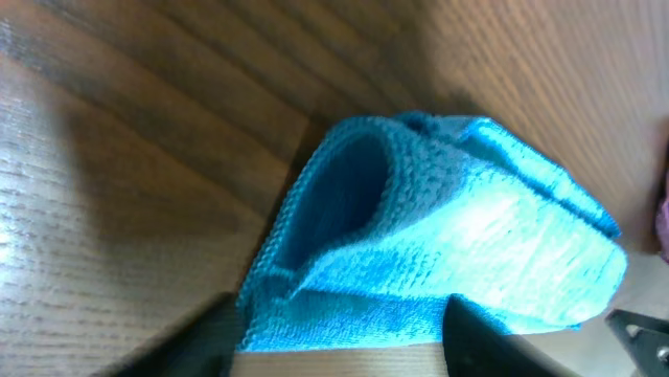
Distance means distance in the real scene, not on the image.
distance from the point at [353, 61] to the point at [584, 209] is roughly 21 centimeters
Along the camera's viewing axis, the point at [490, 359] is 6 centimeters out.
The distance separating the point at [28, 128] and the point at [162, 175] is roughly 3 centimeters.
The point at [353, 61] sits 12 centimeters from the camera.
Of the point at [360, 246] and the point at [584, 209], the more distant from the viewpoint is the point at [584, 209].
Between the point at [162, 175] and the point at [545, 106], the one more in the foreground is the point at [162, 175].
